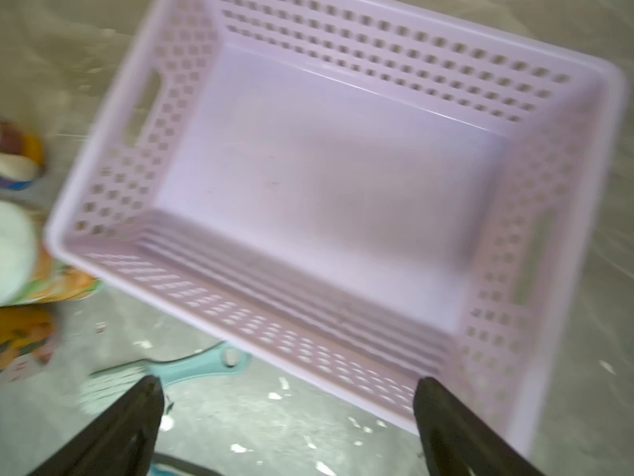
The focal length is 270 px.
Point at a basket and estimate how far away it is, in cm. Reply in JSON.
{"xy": [343, 186], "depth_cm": 26.4}
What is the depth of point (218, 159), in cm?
27.8
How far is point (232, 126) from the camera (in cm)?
28.1
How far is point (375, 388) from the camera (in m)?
0.195
